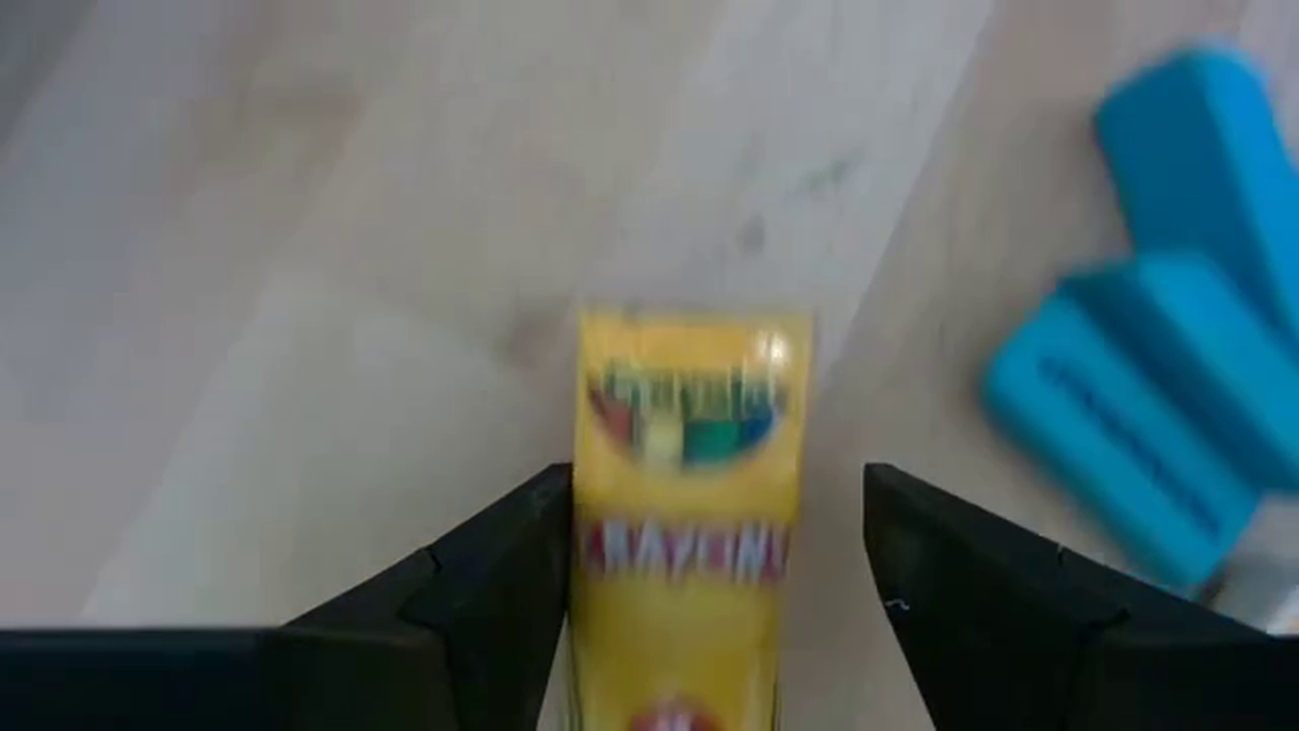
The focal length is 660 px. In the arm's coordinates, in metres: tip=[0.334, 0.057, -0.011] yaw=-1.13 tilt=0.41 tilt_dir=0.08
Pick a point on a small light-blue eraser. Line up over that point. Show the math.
Small light-blue eraser: at (1076, 403)
Going straight down, the gripper lands at: (715, 486)
Offset right in the picture ≈ 0.057 m
Offset up in the picture ≈ 0.014 m
Picture right, in the arm's axes = (cos(yaw), sin(yaw)) = (cos(-1.13), sin(-1.13)) = (0.427, -0.904)
Picture up, in the arm's axes = (-sin(yaw), cos(yaw)) = (0.904, 0.427)
Move = offset right × picture right + offset up × picture up = 0.057 × (0.427, -0.904) + 0.014 × (0.904, 0.427) = (0.037, -0.046) m
Goal = tip + move = (0.334, 0.057) + (0.037, -0.046) = (0.371, 0.011) m
Length of the move = √(0.037² + (-0.046)²) = 0.059 m
Lined up to begin with (within 0.02 m)? 0.059 ≥ 0.02, so no
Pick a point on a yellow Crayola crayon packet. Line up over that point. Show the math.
Yellow Crayola crayon packet: at (693, 378)
Going straight down, the gripper lands at: (715, 486)
Offset right in the picture ≈ -0.008 m
Offset up in the picture ≈ 0.017 m
Picture right, in the arm's axes = (cos(yaw), sin(yaw)) = (cos(-1.13), sin(-1.13)) = (0.427, -0.904)
Picture up, in the arm's axes = (-sin(yaw), cos(yaw)) = (0.904, 0.427)
Move = offset right × picture right + offset up × picture up = -0.008 × (0.427, -0.904) + 0.017 × (0.904, 0.427) = (0.012, 0.014) m
Goal = tip + move = (0.334, 0.057) + (0.012, 0.014) = (0.346, 0.071) m
Length of the move = √(0.012² + 0.014²) = 0.018 m
Lined up to begin with (within 0.02 m)? 0.018 < 0.02, so yes
